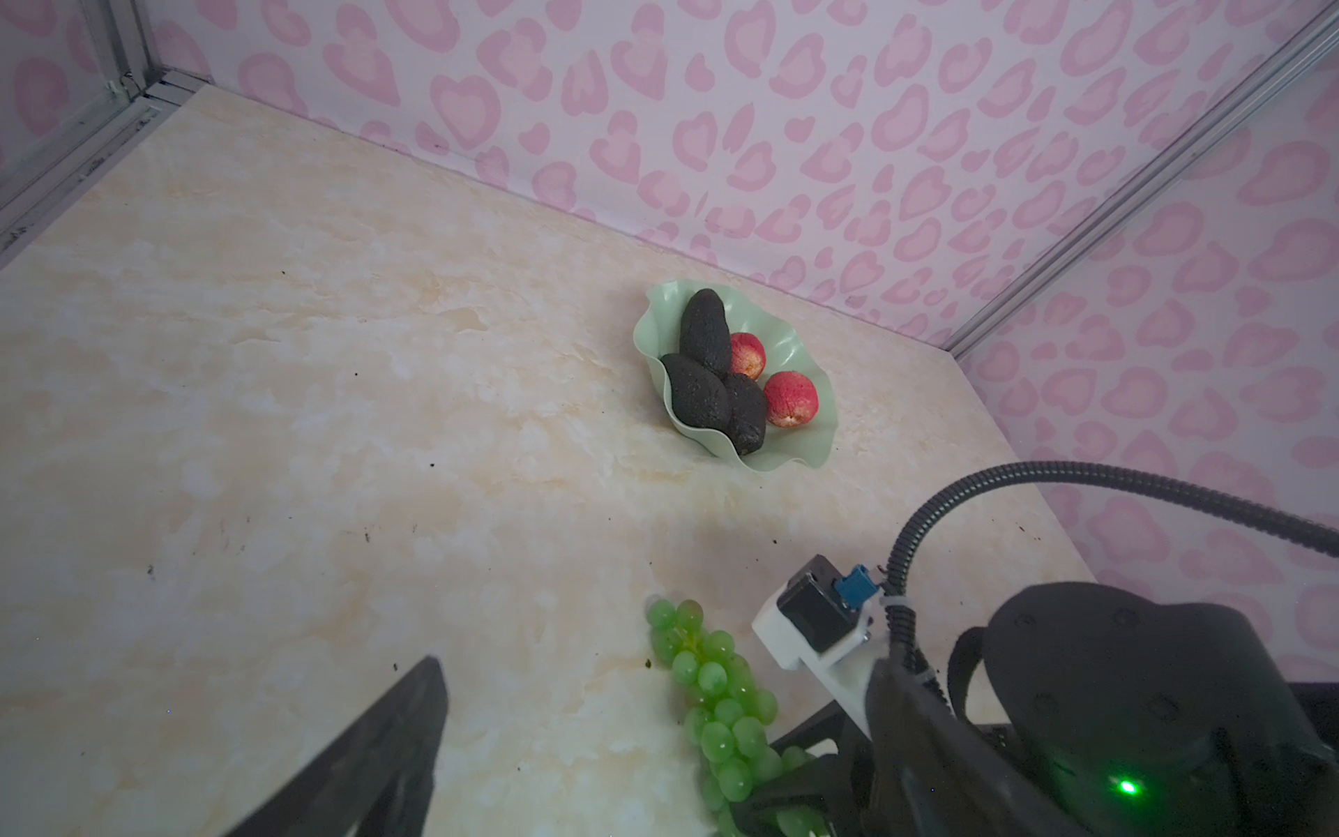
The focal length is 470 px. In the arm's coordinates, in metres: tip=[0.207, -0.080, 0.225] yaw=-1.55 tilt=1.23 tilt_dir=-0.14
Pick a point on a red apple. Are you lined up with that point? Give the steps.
Red apple: at (792, 396)
Where the gripper would land if lowered vertically: (468, 796)
Offset right in the picture ≈ 0.222 m
Offset up in the picture ≈ 0.292 m
Picture right, in the arm's axes = (cos(yaw), sin(yaw)) = (cos(-1.55), sin(-1.55)) = (0.021, -1.000)
Picture up, in the arm's axes = (-sin(yaw), cos(yaw)) = (1.000, 0.021)
Move = offset right · picture right + offset up · picture up = 0.222 · (0.021, -1.000) + 0.292 · (1.000, 0.021) = (0.297, -0.216) m
Target = tip + move = (0.207, -0.080) + (0.297, -0.216) = (0.504, -0.296) m
Length of the move = √(0.297² + (-0.216)²) = 0.367 m
Lined up (within 0.02 m)? 0.367 ≥ 0.02, so no
